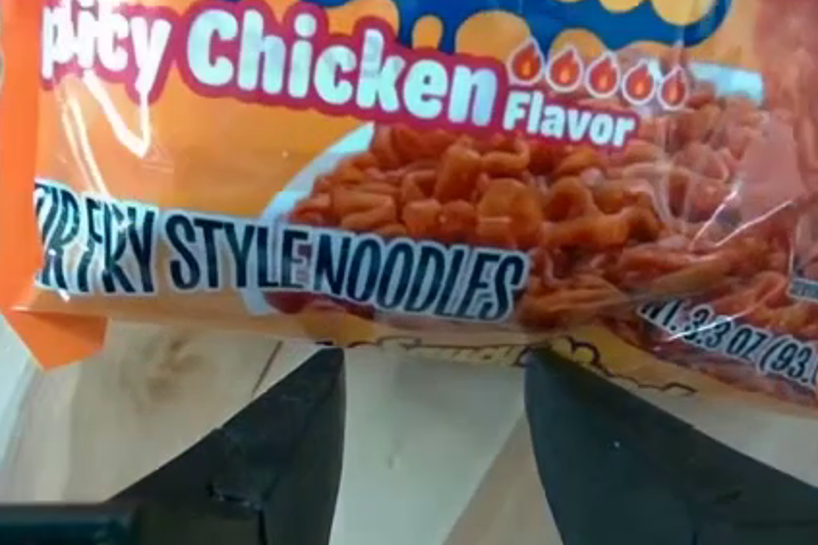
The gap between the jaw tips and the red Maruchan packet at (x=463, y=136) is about 1.9 inches.
